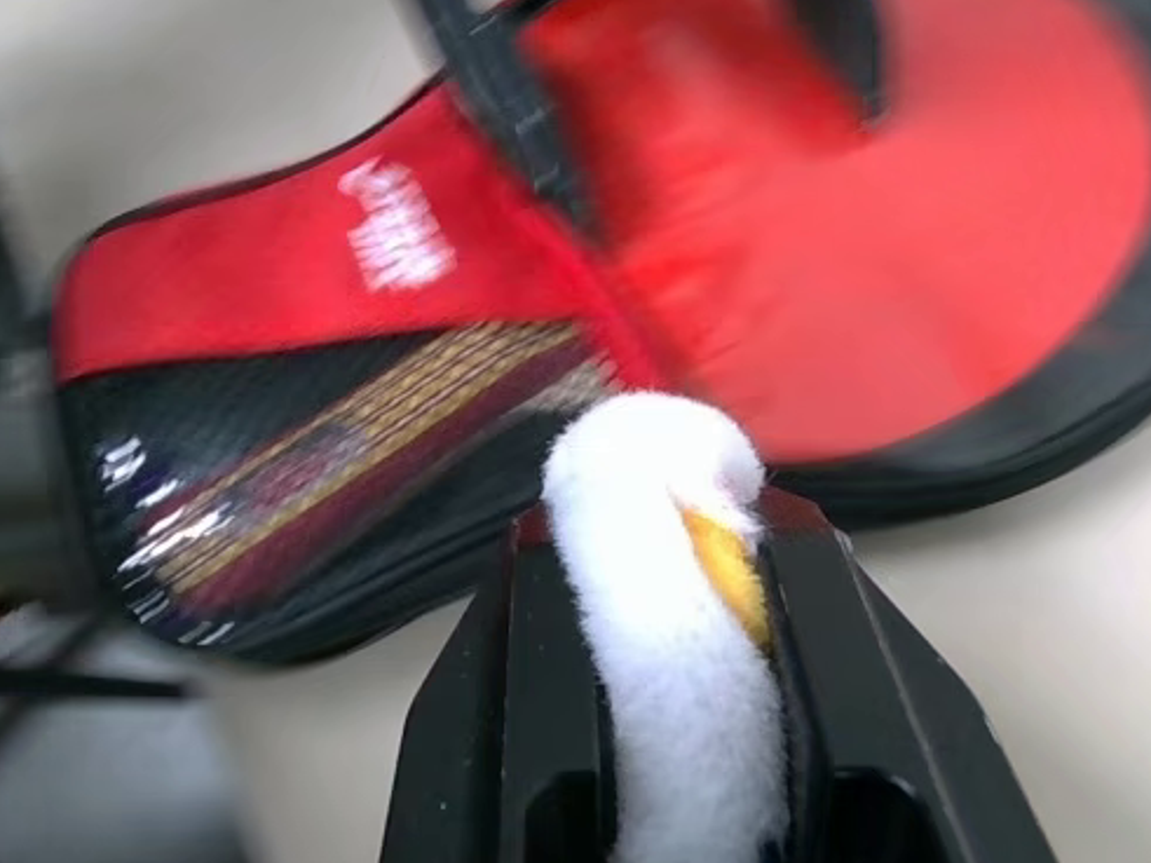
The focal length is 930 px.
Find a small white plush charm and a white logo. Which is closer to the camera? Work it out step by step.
Small white plush charm: pixel (652, 474), depth ~ 7.8 cm
White logo: pixel (402, 252), depth ~ 22.3 cm
Comparison: 7.8 < 22.3
Closer to the camera: small white plush charm
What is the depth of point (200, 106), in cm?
26.8
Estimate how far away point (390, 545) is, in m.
0.200
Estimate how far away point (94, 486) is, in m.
0.213
